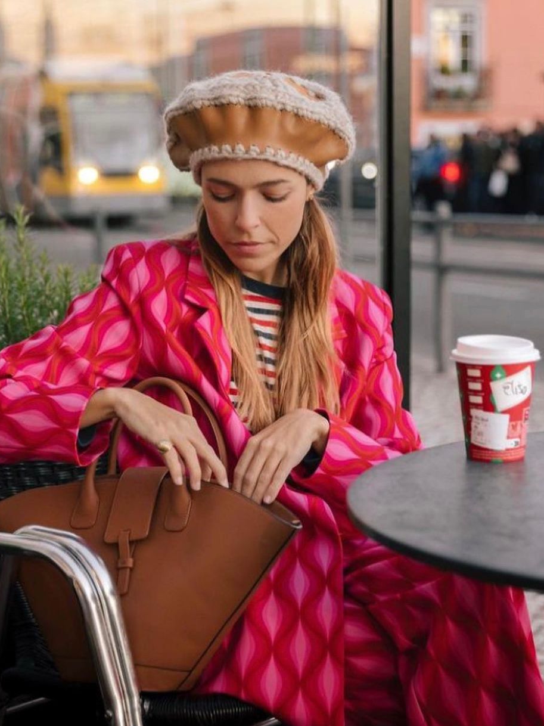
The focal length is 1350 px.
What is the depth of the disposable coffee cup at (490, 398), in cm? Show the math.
Edges: (496, 335), (496, 463)
Physical span ≈ 17.0 cm
Span in pixels = 463 - 335 = 128 px
Distance = focal length * physical span / span in pixels = 1350 * 17.0 / 128 = 179.3 cm
